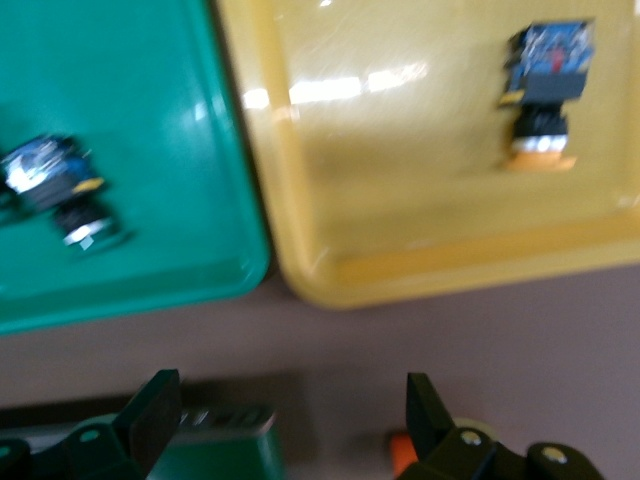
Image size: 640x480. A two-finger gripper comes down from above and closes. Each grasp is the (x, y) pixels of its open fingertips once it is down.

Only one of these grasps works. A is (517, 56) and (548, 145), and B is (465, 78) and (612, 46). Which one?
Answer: B

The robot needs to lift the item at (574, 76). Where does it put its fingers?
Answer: [[478, 107], [587, 96]]

